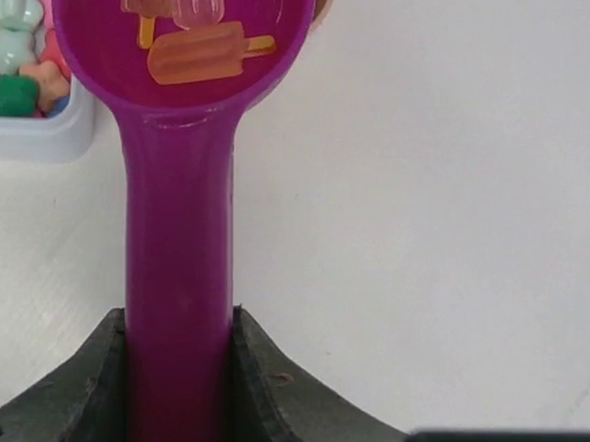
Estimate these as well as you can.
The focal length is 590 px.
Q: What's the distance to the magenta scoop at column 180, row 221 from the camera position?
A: 4.7 inches
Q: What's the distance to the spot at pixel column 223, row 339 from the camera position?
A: 4.7 inches
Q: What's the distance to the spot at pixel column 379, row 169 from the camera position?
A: 12.1 inches
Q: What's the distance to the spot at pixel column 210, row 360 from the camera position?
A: 4.6 inches
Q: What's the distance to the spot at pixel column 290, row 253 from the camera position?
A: 11.5 inches
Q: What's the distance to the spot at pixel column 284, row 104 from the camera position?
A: 11.7 inches
